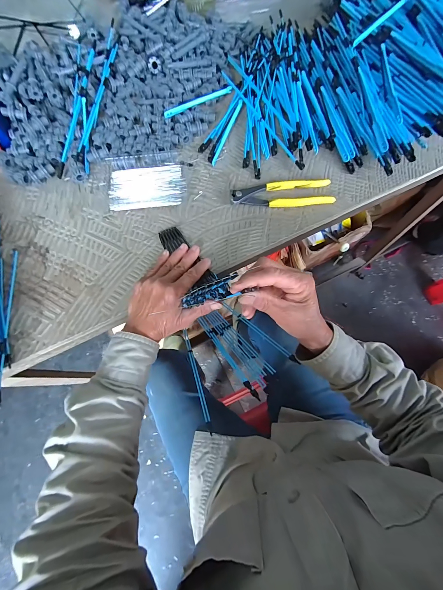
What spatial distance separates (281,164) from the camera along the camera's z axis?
17.72 inches

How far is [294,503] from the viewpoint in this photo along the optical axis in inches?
9.13

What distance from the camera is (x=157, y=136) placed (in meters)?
0.449

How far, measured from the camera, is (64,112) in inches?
18.48

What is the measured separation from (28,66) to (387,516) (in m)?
0.793

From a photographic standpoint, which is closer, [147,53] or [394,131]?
[394,131]

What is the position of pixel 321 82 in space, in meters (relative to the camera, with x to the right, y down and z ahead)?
(0.177, -0.377, 0.453)

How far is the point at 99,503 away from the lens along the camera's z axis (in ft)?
0.785

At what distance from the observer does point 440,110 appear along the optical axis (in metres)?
0.398

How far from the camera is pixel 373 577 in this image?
15.6cm

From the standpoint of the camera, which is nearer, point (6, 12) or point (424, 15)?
point (424, 15)

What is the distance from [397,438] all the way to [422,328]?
100.4cm

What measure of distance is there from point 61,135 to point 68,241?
210 millimetres

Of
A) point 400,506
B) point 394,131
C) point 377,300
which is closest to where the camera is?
point 400,506

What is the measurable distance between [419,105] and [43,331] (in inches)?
26.18

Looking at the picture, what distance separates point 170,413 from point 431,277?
1.245m

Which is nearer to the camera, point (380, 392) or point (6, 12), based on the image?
point (380, 392)

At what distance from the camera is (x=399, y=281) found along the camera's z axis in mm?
1136

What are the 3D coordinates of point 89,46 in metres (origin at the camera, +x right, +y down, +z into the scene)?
(-0.247, -0.468, 0.481)

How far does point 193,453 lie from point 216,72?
2.397ft

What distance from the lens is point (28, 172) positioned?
424 mm

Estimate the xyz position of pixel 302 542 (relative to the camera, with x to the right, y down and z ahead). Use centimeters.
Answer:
(6.1, 18.5, 19.1)

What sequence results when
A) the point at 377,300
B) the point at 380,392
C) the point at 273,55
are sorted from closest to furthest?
the point at 380,392 < the point at 273,55 < the point at 377,300
